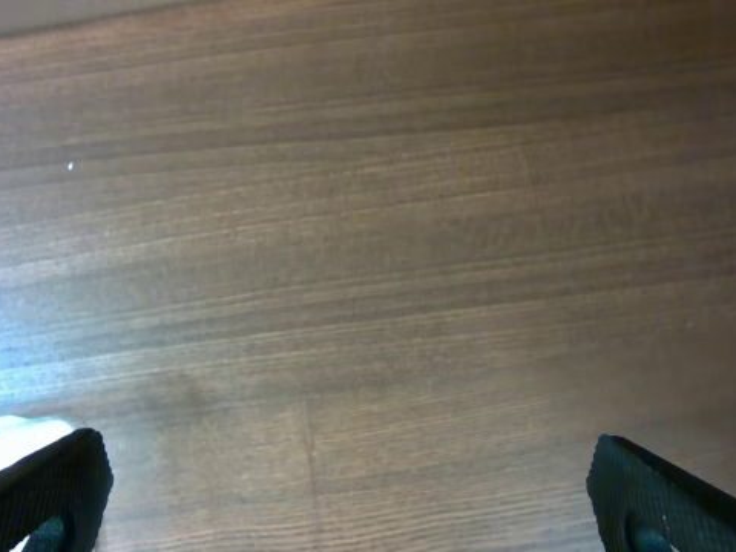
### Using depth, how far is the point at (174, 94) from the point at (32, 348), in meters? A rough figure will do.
0.19

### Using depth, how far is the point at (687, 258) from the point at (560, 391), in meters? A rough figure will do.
0.12

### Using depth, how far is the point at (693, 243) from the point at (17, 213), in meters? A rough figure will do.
0.44

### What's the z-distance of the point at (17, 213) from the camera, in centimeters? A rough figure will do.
32

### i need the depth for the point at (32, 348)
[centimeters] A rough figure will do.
30

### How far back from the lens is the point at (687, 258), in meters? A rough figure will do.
0.33

